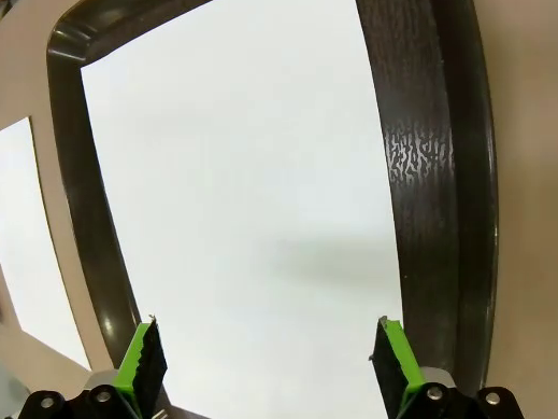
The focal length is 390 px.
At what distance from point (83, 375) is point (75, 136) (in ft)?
1.037

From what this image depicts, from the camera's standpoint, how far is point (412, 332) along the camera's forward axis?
187 millimetres

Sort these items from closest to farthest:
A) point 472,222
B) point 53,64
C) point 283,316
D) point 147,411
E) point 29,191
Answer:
point 147,411
point 472,222
point 283,316
point 53,64
point 29,191

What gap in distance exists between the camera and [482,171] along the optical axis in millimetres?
144

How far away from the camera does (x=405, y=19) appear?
153 millimetres

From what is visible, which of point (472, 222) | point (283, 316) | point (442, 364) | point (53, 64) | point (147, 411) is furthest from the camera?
point (53, 64)

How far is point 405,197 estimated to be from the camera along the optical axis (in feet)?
0.571

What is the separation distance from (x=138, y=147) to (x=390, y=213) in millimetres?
173

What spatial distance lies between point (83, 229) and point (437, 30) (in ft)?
0.904

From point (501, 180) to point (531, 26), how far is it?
0.072m

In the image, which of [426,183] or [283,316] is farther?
[283,316]

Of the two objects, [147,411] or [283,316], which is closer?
[147,411]

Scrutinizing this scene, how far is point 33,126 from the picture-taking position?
33.1 cm

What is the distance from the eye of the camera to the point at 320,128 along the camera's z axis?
18.7 centimetres

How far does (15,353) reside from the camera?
572 millimetres

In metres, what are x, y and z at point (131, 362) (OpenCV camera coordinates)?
(-0.046, 0.047, 0.108)

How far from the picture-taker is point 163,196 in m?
0.251

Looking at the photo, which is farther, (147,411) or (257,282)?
(257,282)

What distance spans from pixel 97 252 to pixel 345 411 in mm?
220

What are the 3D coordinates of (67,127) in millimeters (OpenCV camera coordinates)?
(-162, -63, 263)

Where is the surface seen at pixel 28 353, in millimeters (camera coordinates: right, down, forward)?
(-417, 240, 520)

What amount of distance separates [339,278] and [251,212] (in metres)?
0.062

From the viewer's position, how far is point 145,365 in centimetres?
11.3
